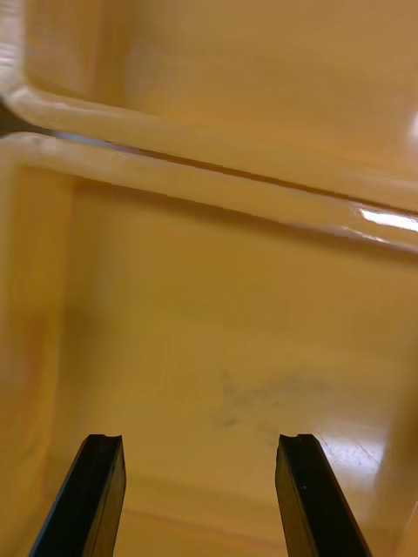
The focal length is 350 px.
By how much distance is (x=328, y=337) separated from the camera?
0.789 ft

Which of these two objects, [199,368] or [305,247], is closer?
[305,247]

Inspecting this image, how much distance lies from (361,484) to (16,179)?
0.32 metres

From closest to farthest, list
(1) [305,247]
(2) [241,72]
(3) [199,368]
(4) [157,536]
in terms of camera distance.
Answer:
(2) [241,72]
(1) [305,247]
(3) [199,368]
(4) [157,536]

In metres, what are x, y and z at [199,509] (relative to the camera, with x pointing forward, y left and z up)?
(0.287, 0.001, -0.195)

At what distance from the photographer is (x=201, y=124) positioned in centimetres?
20.9

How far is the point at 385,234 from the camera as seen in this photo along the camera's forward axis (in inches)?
6.19

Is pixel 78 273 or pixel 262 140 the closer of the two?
pixel 262 140

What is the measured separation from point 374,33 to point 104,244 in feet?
0.67

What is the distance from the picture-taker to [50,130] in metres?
0.16

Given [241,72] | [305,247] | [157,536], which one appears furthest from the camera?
[157,536]

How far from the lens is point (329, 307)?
9.25 inches

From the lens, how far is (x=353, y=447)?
26.3cm

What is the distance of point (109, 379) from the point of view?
0.26 m

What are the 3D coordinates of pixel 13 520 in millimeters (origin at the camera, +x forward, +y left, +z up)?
(249, 138, -178)

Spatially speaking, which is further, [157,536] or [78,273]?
[157,536]

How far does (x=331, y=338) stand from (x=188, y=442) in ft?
0.45

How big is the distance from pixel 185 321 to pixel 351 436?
0.511ft

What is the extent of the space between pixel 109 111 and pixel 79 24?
0.07 meters

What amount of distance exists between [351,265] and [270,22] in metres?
0.15

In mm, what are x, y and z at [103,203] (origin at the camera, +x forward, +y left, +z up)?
(226, 65, 49)

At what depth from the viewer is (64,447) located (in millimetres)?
279

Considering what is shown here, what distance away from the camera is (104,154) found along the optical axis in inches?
6.14
